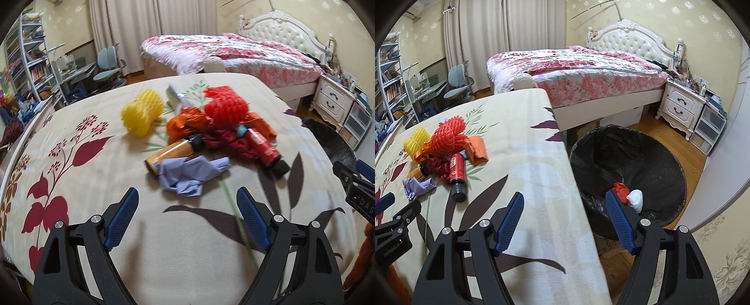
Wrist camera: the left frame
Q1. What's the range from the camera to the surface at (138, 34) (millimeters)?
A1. 1863 millimeters

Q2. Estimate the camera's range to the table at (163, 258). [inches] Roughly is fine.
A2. 4 inches

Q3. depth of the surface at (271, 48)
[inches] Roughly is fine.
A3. 43 inches

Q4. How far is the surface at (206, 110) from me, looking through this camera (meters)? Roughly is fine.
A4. 0.17 meters

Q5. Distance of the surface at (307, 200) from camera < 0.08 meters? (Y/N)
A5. N

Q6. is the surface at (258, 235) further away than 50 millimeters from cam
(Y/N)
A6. Y

